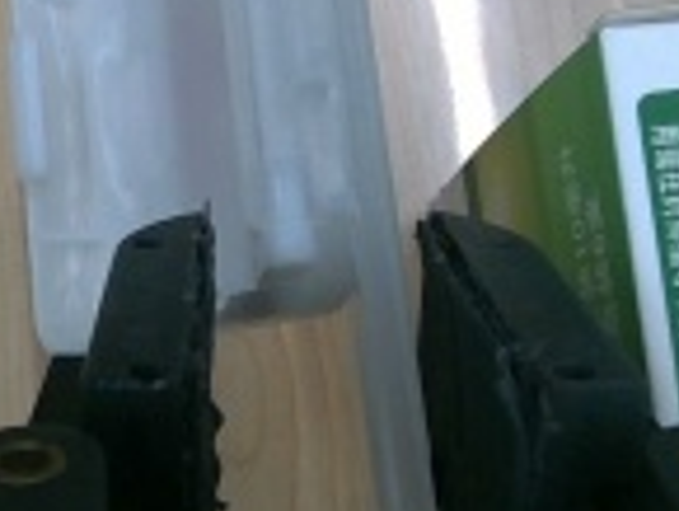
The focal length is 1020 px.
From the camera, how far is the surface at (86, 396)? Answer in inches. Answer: 2.9 inches
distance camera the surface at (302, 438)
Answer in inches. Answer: 7.3 inches
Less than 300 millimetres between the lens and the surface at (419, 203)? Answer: Yes
